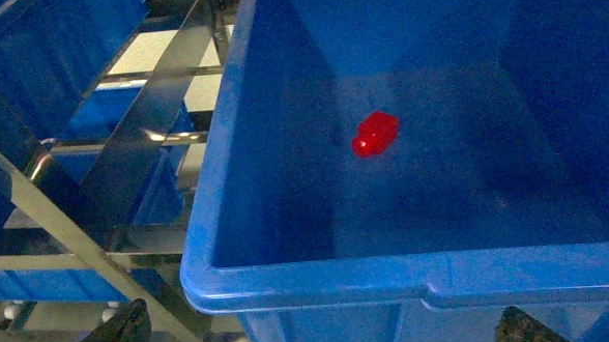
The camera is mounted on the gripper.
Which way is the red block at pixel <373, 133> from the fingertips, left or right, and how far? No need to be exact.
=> From here, 9 cm to the right.
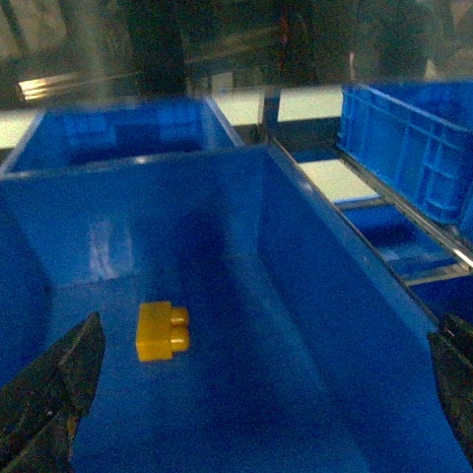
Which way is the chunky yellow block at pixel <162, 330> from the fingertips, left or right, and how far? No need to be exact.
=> From here, 8 cm to the left.
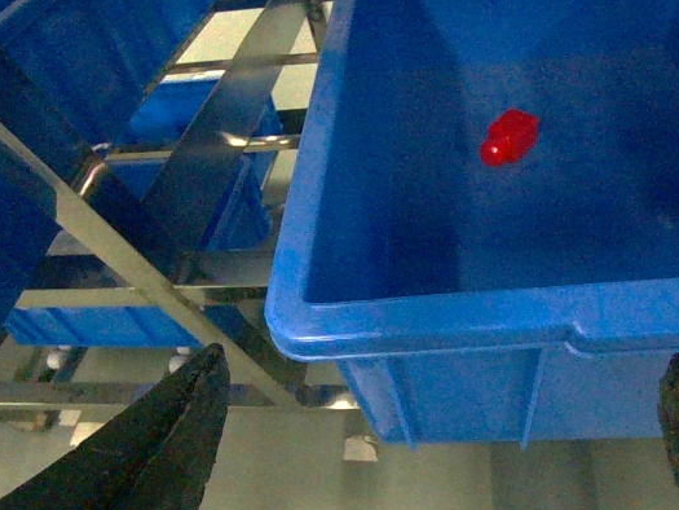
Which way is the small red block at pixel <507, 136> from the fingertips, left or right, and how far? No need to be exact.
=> From here, 9 cm to the right.
